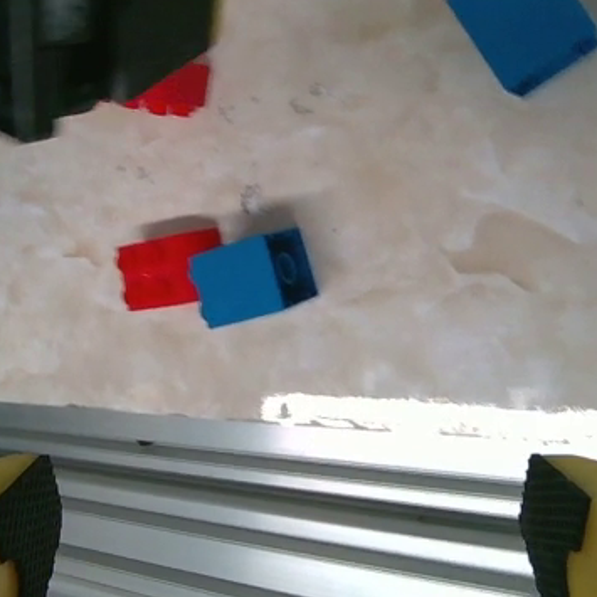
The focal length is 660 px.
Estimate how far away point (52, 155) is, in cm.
35.3
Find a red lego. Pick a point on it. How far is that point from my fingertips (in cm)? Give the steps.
Where the fingertips would meet: pixel (292, 487), depth ≈ 9.3 cm
Red lego: pixel (155, 273), depth ≈ 30.3 cm
Ahead = object depth − fingertip depth = 30.3 − 9.3 = 21.0 cm
Right of the fingertips ≈ -6.1 cm
Down from the fingertips ≈ -1.9 cm
Straight-line distance = √(ahead² + right² + down²) = √(21.0² + (-6.1)² + (-1.9)²) = 22.0 cm
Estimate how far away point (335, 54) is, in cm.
27.0
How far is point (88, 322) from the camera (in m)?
0.353
